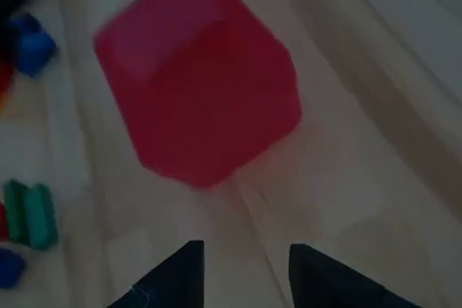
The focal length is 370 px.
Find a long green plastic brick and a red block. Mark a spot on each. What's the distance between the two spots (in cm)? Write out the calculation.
Long green plastic brick: pixel (14, 189), depth ≈ 39.5 cm
Red block: pixel (197, 65), depth ≈ 37.0 cm
Difference across the image ≈ 23.2 cm
Depth difference = 39.5 - 37.0 = 2.5 cm
Total distance = √(difference across the image² + depth difference²) = √(23.2² + 2.5²) = 23.3 cm
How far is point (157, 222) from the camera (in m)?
0.325
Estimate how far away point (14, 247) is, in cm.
40.1
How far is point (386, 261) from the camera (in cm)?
23.4
